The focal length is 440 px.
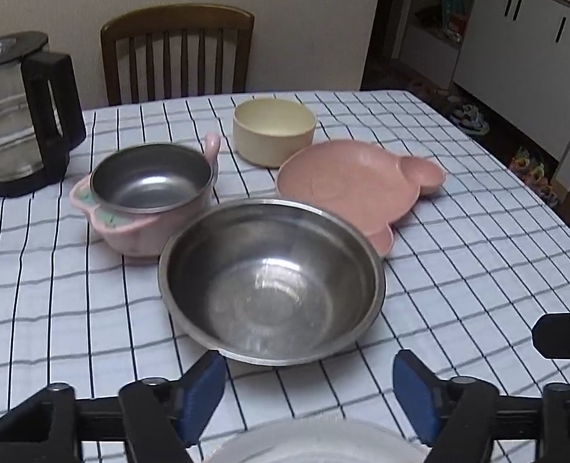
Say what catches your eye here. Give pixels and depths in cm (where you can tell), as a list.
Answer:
- checked tablecloth (22, 309): 35.7 cm
- cream bowl (274, 130)
- white plate (309, 453): 27.6 cm
- steel insert (148, 195): 45.7 cm
- pink bear-shaped plate (355, 186): 55.4 cm
- large steel bowl (273, 283): 41.8 cm

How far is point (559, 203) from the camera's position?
195.5 centimetres

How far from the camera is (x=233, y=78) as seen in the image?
1.310 meters

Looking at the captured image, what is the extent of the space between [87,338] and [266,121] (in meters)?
0.390

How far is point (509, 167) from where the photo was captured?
2.084m

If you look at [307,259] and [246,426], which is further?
[307,259]

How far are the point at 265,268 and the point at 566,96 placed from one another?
7.037 ft

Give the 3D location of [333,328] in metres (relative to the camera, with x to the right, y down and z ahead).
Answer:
(0.042, 0.084, 0.374)

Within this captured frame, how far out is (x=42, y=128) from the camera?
0.446 meters

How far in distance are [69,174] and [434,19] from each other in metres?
3.022

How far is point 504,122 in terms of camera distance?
96.47 inches

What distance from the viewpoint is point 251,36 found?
1.213m

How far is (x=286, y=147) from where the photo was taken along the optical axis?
54.0 cm

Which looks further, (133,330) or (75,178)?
(75,178)

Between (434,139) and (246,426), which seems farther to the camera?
(434,139)

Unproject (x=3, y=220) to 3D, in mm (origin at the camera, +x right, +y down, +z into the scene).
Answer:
(-334, -18, 443)

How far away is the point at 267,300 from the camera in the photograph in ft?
1.320

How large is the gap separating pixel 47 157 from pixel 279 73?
106.5cm
